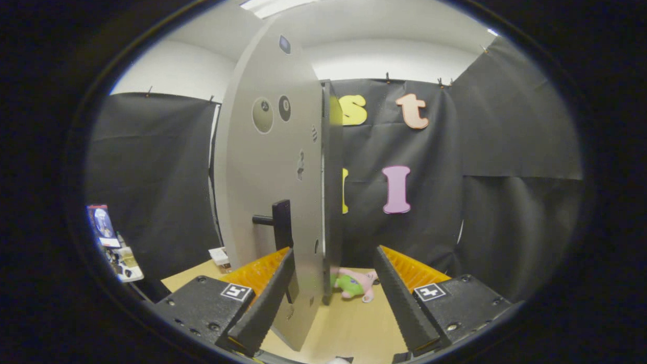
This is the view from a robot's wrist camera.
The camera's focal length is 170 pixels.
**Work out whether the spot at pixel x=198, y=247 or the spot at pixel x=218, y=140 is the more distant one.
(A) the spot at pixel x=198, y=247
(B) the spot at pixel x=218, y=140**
A

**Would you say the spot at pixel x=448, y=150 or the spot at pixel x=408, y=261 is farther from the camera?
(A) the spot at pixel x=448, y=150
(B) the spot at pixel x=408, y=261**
A

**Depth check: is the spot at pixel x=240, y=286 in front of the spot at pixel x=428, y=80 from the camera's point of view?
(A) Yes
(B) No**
A

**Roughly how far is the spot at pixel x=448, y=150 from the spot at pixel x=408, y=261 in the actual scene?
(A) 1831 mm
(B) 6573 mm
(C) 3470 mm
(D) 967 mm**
D

